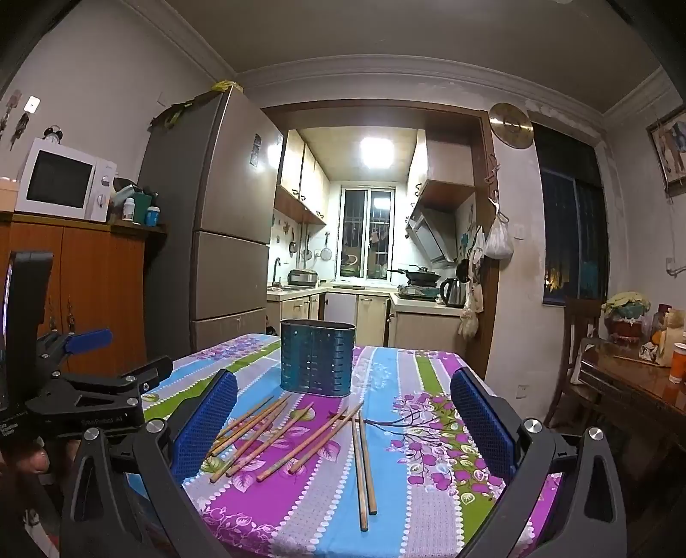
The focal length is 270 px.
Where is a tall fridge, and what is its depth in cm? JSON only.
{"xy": [208, 167], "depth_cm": 87.5}
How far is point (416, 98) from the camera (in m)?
1.353
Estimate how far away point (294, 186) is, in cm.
230.8
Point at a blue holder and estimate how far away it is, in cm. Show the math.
Position in the image: (315, 349)
Opposite edges: (281, 354), (351, 360)
Apparent size = sqrt((351 - 281)**2 + (360 - 354)**2) = 70 px
Physical size ~ 14.1 cm
Distance = focal length * physical size / apparent size = 270 * 14.1 / 70 = 54.4 cm
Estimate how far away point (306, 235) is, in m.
3.710
